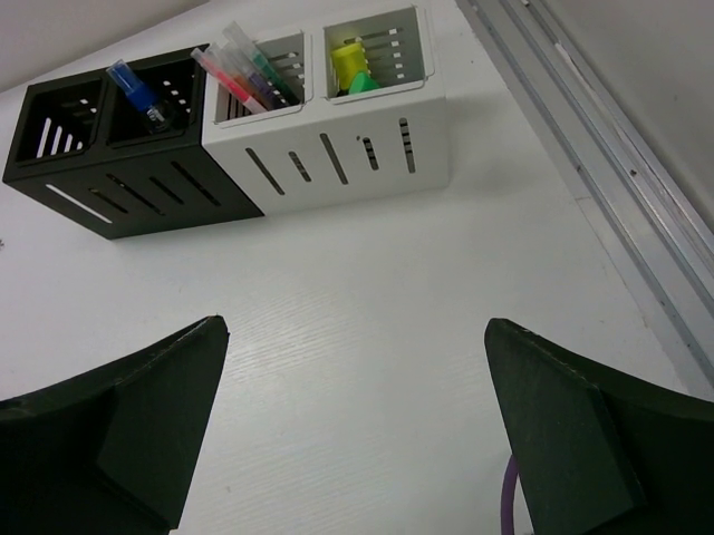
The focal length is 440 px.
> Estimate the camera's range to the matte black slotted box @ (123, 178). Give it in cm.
37.4
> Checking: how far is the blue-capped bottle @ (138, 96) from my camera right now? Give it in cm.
37.8
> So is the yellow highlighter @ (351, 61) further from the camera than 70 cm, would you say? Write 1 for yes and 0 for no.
0
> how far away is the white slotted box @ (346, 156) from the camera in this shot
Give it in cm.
36.3
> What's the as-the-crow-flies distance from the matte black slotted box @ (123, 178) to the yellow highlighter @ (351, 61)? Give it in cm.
21.8
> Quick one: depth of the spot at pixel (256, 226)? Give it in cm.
45.1
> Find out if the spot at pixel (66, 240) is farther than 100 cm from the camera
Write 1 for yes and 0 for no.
0
